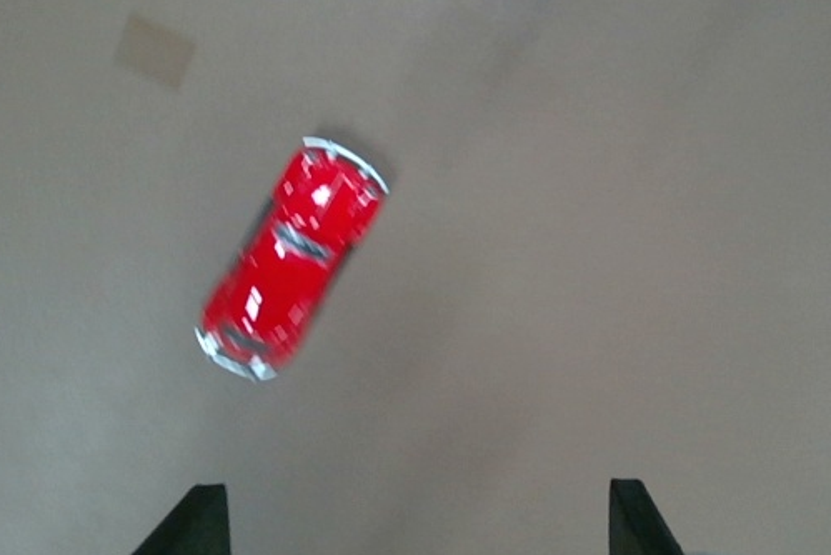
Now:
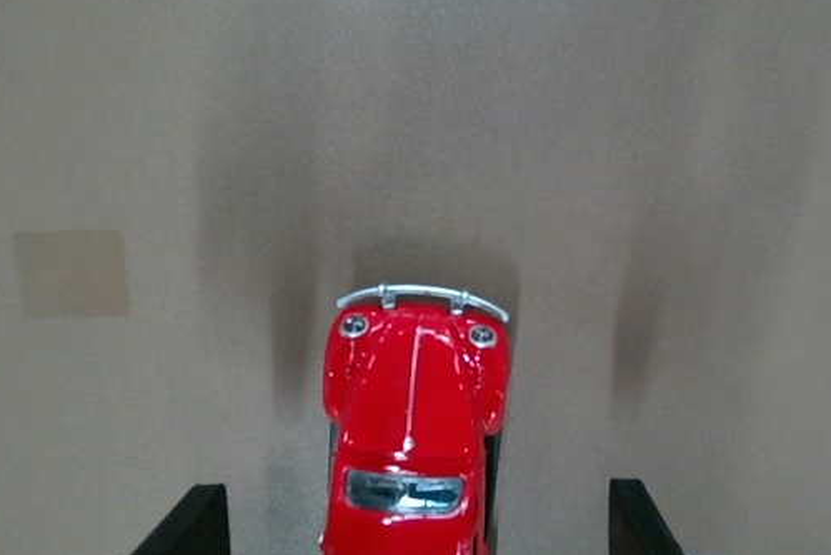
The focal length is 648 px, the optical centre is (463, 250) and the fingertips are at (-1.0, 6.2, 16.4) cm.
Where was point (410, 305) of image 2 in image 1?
[341, 161]
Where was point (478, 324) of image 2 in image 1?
[372, 187]
